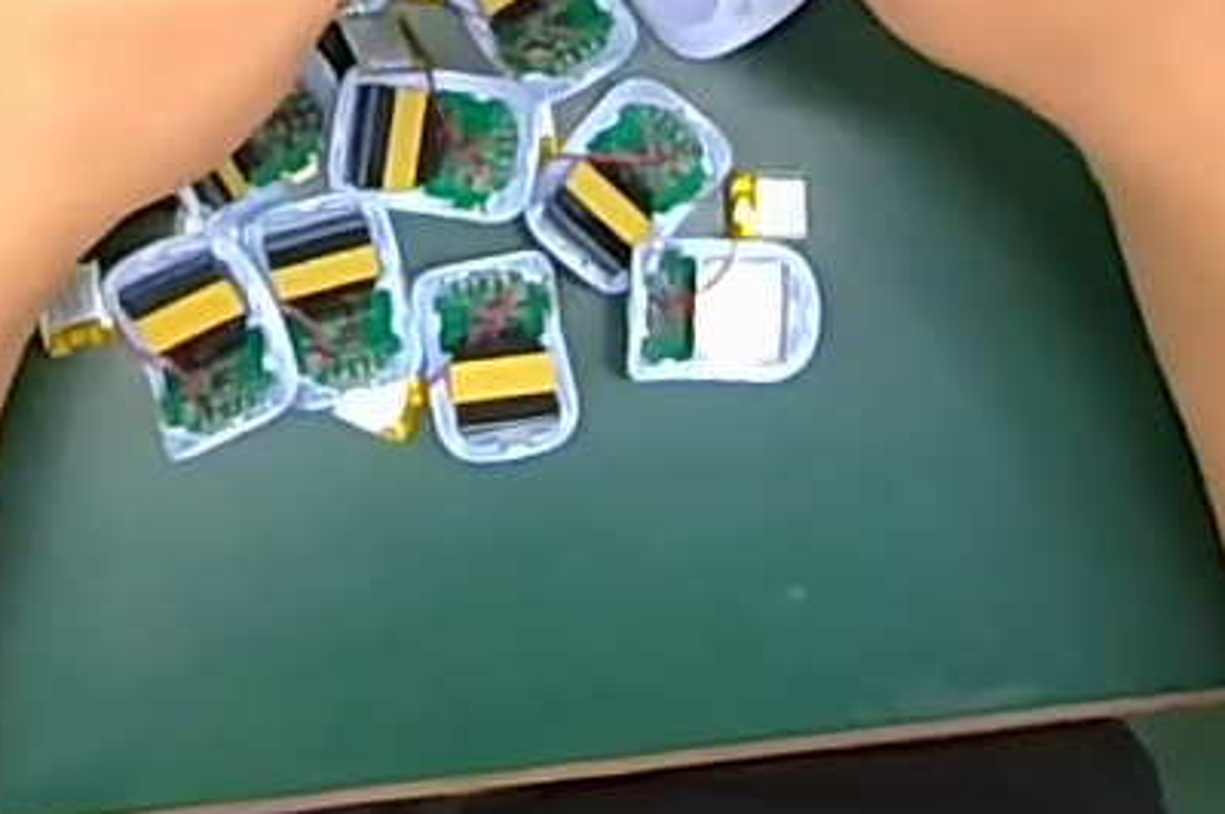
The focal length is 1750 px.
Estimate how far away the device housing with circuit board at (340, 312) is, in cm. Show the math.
Edges: (305, 197), (368, 390)
Actual size ≈ 4.2 cm
Size in the image = √((368 - 305)² + (390 - 197)²) = 203 px
Depth = focal length × actual size / size in the image = 1750 × 4.2 / 203 = 36.2 cm
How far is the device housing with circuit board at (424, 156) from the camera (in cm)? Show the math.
Edges: (331, 144), (542, 144)
Actual size ≈ 4.4 cm
Size in the image = 542 - 331 = 211 px
Depth = focal length × actual size / size in the image = 1750 × 4.4 / 211 = 36.5 cm
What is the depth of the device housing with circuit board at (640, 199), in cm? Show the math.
Edges: (697, 107), (551, 258)
Actual size ≈ 4.4 cm
Size in the image = √((697 - 551)² + (258 - 107)²) = 210 px
Depth = focal length × actual size / size in the image = 1750 × 4.4 / 210 = 36.7 cm
